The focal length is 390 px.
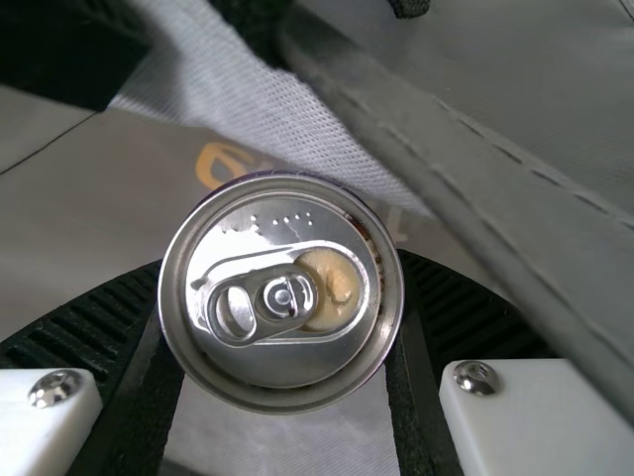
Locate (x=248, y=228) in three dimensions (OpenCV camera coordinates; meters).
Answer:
(-0.016, -0.002, 0.089)

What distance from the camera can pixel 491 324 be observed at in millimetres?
83

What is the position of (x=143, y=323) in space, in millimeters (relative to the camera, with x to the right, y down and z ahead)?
(-39, 19, 86)

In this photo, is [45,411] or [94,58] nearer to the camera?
[45,411]

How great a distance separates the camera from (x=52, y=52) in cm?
7.8

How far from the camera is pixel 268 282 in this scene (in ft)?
0.28

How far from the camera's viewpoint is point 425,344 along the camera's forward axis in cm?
7.9

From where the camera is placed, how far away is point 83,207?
0.848ft

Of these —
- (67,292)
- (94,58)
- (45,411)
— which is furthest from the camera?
(67,292)

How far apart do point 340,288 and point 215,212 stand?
0.03 meters

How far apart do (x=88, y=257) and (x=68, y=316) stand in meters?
0.19

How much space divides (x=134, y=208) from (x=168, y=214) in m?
0.03

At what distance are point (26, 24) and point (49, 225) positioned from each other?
22.5 centimetres

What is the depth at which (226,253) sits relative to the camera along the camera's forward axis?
0.09 metres

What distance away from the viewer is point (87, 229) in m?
0.25

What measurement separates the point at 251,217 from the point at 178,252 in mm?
18

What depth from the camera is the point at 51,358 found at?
76 mm

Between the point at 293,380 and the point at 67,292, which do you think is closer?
the point at 293,380

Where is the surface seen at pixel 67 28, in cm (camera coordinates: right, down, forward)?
(-5.0, -4.2, 7.6)

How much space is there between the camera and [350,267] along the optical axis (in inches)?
3.48

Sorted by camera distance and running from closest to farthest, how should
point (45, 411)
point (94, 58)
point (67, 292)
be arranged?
point (45, 411), point (94, 58), point (67, 292)

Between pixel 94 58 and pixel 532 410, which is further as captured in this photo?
pixel 94 58

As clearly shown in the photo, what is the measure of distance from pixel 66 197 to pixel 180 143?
0.08 meters
